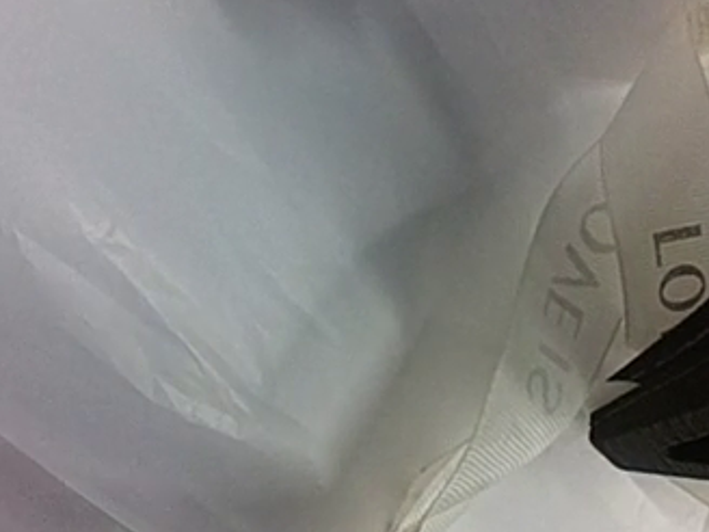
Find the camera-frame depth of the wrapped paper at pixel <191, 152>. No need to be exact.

It's about 15 cm away.

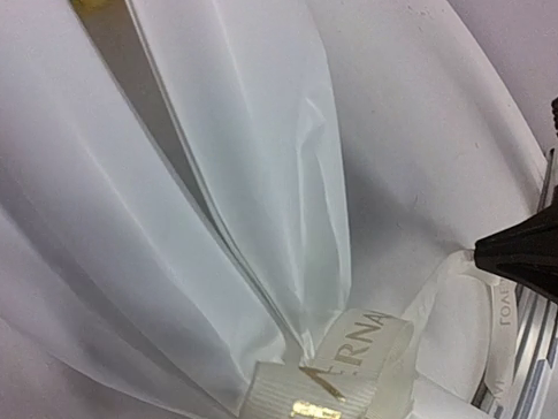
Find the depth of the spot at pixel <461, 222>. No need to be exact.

It's about 31 cm away.

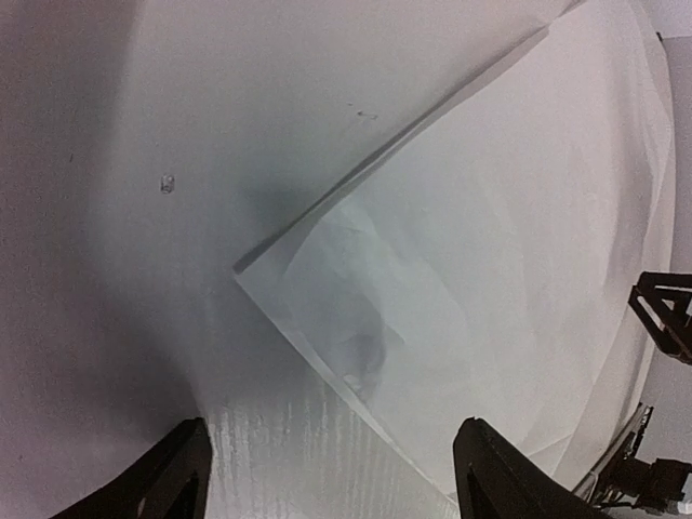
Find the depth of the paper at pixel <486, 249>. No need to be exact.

It's about 15 cm away.

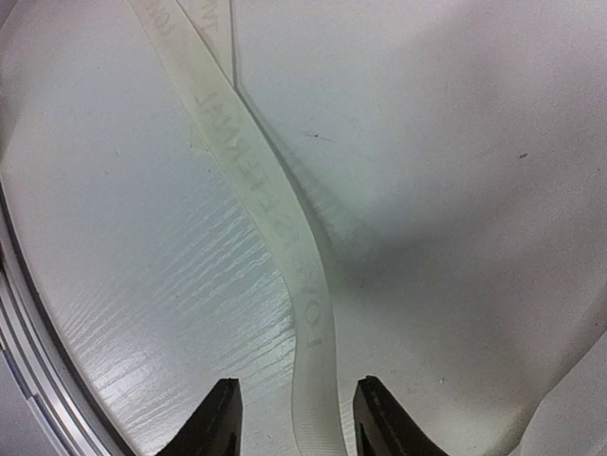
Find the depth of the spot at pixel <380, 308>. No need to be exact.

It's about 12 cm away.

